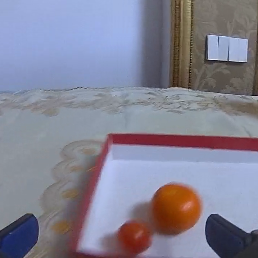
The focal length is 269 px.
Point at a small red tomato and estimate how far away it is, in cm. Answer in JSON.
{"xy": [134, 236], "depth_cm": 19.0}
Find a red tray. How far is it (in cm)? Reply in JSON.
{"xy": [220, 139], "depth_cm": 31.6}
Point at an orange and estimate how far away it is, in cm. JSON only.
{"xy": [176, 208], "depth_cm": 20.7}
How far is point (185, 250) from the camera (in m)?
0.20
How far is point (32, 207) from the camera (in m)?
0.25
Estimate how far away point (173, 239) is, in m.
0.21
